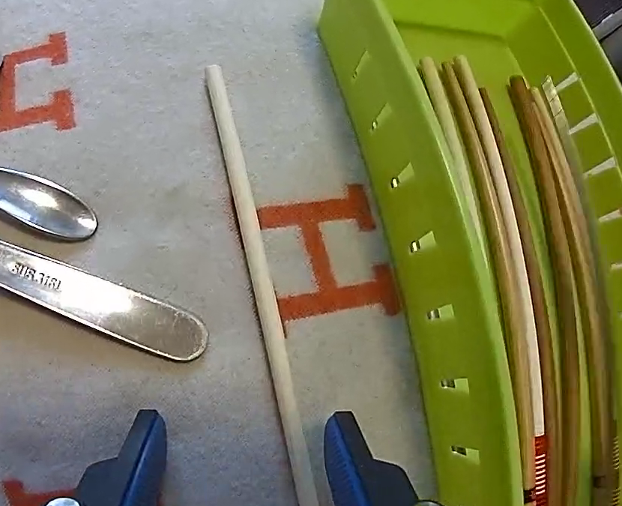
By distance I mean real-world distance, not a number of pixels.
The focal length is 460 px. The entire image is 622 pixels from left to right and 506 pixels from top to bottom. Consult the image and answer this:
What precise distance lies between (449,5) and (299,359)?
155 mm

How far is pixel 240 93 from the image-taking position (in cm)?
14.7

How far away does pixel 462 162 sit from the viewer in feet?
0.53

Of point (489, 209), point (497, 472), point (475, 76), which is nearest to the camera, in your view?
point (497, 472)

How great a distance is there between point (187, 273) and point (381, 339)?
0.202 ft

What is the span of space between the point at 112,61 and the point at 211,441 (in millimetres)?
127

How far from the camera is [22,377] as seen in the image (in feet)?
0.35

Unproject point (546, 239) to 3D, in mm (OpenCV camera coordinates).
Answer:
(96, -8, 171)

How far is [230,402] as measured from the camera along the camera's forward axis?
122 mm

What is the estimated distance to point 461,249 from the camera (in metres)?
0.11

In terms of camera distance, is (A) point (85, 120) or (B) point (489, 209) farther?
(B) point (489, 209)

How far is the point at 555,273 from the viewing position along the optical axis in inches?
6.54

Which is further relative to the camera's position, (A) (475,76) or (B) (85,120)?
(A) (475,76)

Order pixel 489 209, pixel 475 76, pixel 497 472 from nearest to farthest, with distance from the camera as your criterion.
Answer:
pixel 497 472 → pixel 489 209 → pixel 475 76

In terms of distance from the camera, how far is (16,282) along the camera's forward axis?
4.31 inches

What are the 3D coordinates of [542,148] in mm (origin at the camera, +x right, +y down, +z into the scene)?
(99, -46, 175)

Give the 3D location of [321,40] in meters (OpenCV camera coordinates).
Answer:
(0.006, -0.081, 0.163)

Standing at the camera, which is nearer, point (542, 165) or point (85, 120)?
point (85, 120)

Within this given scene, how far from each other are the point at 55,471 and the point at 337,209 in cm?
11.6

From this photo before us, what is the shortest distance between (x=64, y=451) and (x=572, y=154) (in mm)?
222

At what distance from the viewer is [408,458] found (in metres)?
0.13

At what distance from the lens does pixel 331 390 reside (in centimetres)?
13.1

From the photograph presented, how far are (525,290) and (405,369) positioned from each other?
55mm
